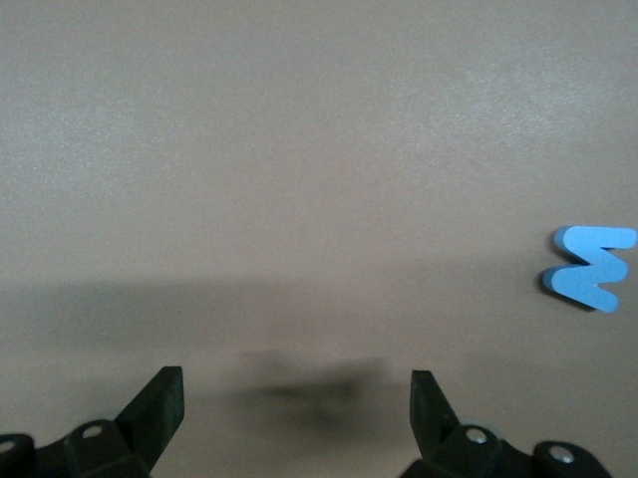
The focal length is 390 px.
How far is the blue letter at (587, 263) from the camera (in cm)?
17.2
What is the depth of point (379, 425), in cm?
18.3
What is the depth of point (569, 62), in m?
0.168
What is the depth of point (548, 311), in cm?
17.8
